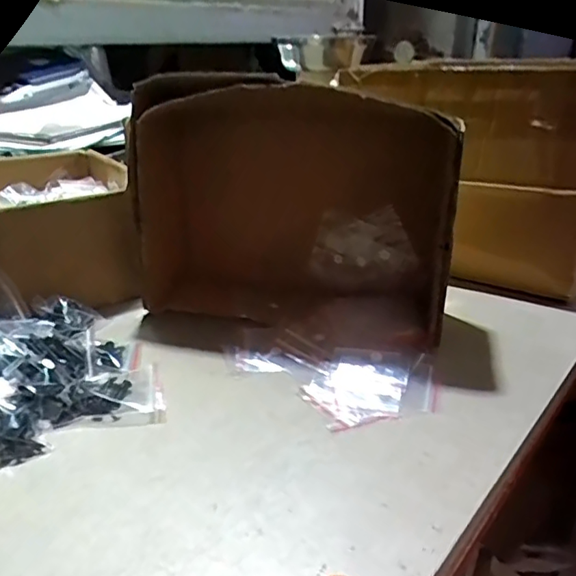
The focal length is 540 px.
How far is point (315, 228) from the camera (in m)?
0.474
